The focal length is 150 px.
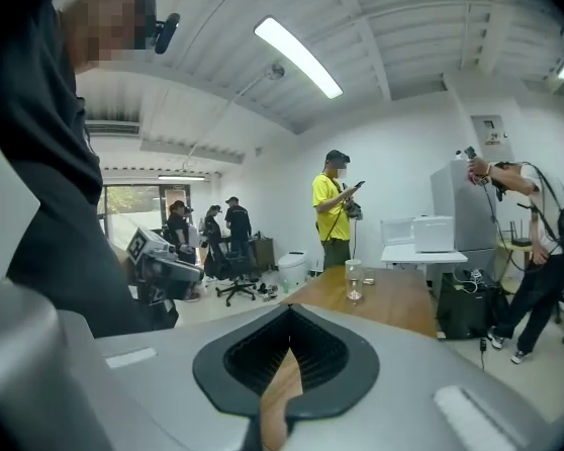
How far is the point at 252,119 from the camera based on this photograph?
2389mm

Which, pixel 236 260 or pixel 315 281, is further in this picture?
pixel 236 260

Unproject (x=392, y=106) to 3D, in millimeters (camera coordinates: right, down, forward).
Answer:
(1549, -1721, 1552)

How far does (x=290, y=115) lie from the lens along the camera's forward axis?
236.1 cm

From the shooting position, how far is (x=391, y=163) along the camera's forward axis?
1.713 meters

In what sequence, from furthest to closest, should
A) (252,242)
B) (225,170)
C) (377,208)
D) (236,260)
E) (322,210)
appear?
1. (225,170)
2. (252,242)
3. (236,260)
4. (377,208)
5. (322,210)

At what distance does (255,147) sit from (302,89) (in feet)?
6.459

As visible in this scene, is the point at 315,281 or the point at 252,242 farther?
the point at 252,242

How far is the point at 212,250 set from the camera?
2158 mm

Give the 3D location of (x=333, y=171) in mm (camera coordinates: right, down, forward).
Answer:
(495, -533, 1407)

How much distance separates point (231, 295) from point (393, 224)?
2.246m

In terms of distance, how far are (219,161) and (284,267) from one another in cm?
299.8

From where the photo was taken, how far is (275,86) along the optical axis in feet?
5.463

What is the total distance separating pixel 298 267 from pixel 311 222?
83.5cm

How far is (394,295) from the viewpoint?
0.518m

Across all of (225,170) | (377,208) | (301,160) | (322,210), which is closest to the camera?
(322,210)

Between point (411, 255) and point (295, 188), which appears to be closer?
point (411, 255)

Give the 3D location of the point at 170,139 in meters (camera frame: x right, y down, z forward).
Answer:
(-2.202, -1.690, 2.434)

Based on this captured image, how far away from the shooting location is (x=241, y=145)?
3288 mm

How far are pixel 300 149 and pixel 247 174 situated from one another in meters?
1.687

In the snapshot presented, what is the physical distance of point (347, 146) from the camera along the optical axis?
211.6 cm

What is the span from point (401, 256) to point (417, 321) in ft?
2.477

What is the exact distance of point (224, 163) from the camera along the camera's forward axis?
3751mm
